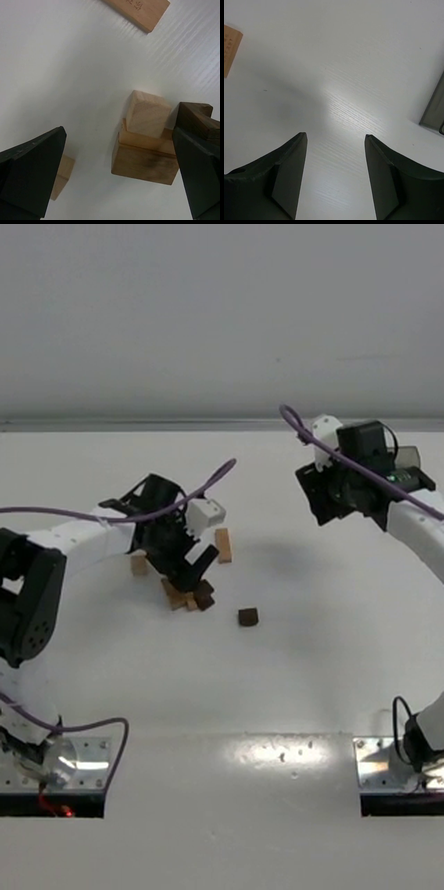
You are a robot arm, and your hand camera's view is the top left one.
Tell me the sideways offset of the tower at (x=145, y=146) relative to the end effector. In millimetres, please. right 24 millimetres
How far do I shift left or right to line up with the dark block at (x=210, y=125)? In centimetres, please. right 6.4 centimetres
